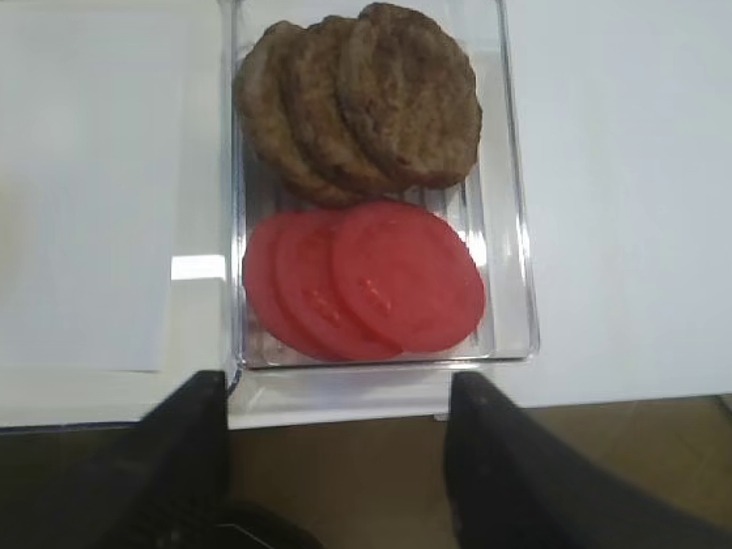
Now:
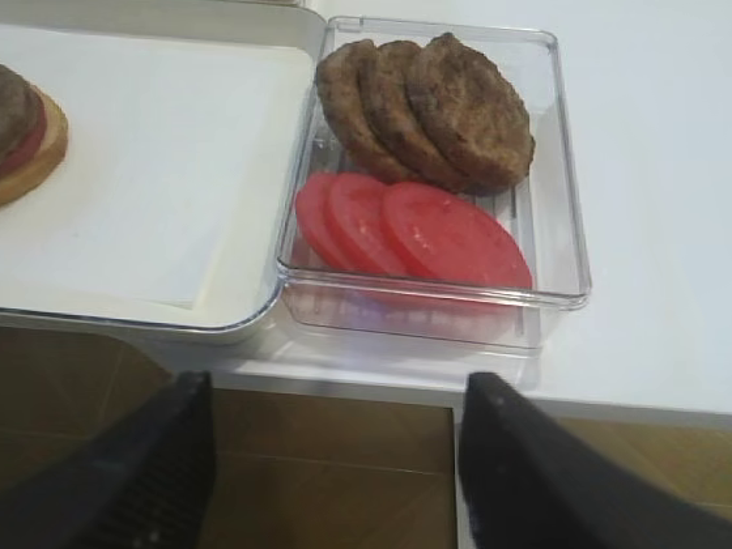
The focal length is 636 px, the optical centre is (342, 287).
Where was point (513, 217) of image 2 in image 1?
[463, 206]
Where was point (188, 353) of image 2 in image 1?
hidden
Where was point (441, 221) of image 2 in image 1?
[391, 253]
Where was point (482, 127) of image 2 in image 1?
[426, 124]
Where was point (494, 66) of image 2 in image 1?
[433, 22]
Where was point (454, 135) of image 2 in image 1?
[396, 159]
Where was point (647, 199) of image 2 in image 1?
[600, 153]
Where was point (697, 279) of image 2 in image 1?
[644, 248]
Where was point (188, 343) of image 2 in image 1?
hidden
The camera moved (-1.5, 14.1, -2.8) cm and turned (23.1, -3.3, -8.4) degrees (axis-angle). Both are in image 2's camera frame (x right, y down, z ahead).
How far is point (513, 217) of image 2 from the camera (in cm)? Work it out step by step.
Match in image 1: (463, 206)
Lens distortion: small
Corrected for the turn = (463, 206) rotated by (-23.1, 3.3, 8.4) degrees = (499, 490)
Disparity in y = 490 - 217 = 273 px
Pixels from centre = 490 - 287 = 203 px
Depth = (focal length · move down - pixels from centre · move ahead) / disparity = (636 · 14.1 - 203 · (-2.8)) / 273 = (8967.6 - (-568.4)) / 273 = 9536 / 273 = 34.9 cm
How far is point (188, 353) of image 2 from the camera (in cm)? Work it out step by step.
Match in image 1: hidden, so can't triangulate
Estimated depth ≈ 29.6 cm
